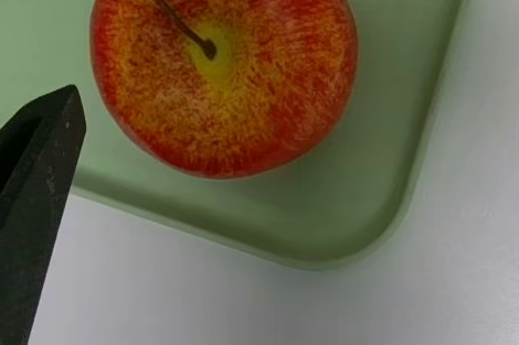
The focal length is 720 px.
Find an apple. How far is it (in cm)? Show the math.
Pixel: (224, 42)
Edges: (91, 45), (357, 45)
Span in pixels = 357 - 91 = 266 px
Actual span ≈ 7.4 cm
Depth = focal length · actual span / span in pixels = 720 · 7.4 / 266 = 20.0 cm
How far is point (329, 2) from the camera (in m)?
0.20
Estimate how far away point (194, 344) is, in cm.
26.6
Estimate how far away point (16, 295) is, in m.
0.09
